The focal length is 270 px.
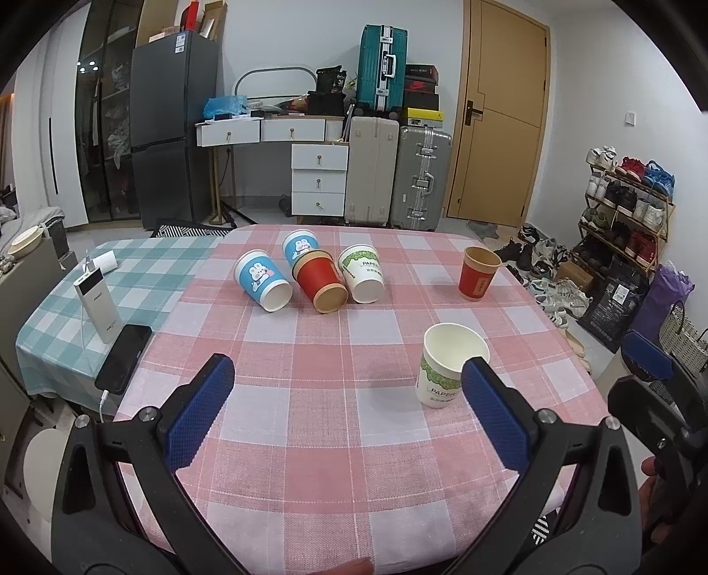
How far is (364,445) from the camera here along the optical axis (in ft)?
0.805

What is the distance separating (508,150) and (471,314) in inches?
94.42

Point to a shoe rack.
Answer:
(629, 208)

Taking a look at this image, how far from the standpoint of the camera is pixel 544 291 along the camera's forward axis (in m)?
1.158

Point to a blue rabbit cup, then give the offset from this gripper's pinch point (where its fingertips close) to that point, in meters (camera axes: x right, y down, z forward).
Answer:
[263, 281], offset (-0.123, -0.033, 0.258)

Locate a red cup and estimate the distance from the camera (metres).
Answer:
(321, 281), 0.403 metres

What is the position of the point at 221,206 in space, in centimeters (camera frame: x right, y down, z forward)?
(-100.1, -58.6, 193.7)

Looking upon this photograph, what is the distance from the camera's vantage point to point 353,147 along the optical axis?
1.529 meters

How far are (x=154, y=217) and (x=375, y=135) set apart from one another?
1.676 meters

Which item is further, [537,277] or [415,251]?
[537,277]

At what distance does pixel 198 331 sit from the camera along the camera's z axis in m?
0.357

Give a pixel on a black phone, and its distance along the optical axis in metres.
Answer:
[124,358], 0.361 metres

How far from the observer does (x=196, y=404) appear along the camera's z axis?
75mm

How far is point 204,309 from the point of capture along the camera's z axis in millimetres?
400

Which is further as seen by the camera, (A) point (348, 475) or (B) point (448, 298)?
(B) point (448, 298)

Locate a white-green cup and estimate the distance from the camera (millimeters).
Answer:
(363,274), 425 millimeters

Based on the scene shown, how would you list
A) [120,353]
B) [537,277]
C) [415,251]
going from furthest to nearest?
1. [537,277]
2. [415,251]
3. [120,353]

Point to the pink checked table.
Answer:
(310,442)

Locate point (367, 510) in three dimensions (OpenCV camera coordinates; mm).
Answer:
(19, 213, 184)

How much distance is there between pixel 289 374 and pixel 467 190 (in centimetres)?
240.3

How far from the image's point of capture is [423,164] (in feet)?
5.160

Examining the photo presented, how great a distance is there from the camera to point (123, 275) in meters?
0.592

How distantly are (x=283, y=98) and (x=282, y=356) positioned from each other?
200.0cm
